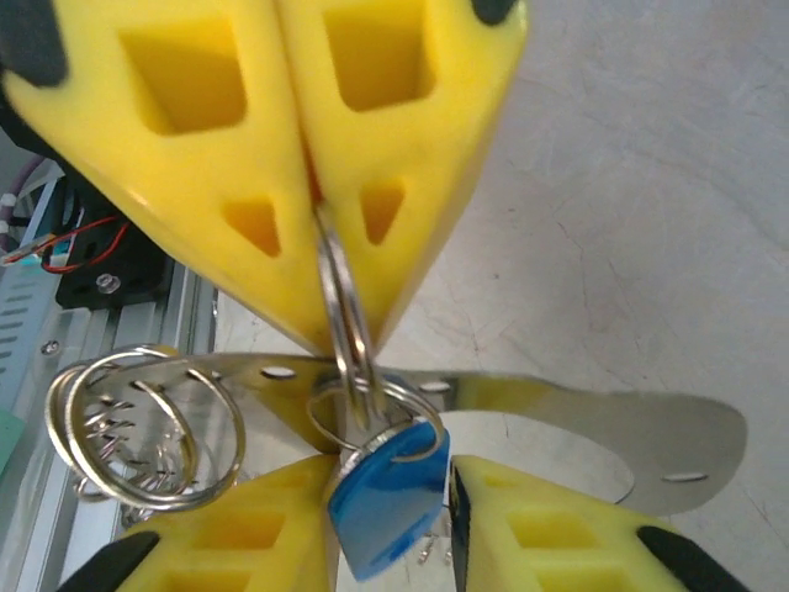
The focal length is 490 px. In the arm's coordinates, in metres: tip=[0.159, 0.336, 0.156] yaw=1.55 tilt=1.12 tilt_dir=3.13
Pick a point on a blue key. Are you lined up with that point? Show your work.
Blue key: pixel (388, 500)
Going straight down, the gripper lands at: (396, 480)
Offset right in the image ≈ -0.001 m
Offset up in the image ≈ -0.006 m
Image right, in the arm's axes = (cos(yaw), sin(yaw)) = (cos(1.55), sin(1.55)) = (0.021, 1.000)
Image up, in the arm's axes = (-sin(yaw), cos(yaw)) = (-1.000, 0.021)
Move = offset right × image right + offset up × image up = -0.001 × (0.021, 1.000) + (-0.006) × (-1.000, 0.021) = (0.006, -0.001) m
Goal = tip + move = (0.159, 0.336) + (0.006, -0.001) = (0.165, 0.335) m
Distance to move = √(0.006² + (-0.001)²) = 0.006 m
Lined up (within 0.02 m)? 0.006 < 0.02, so yes
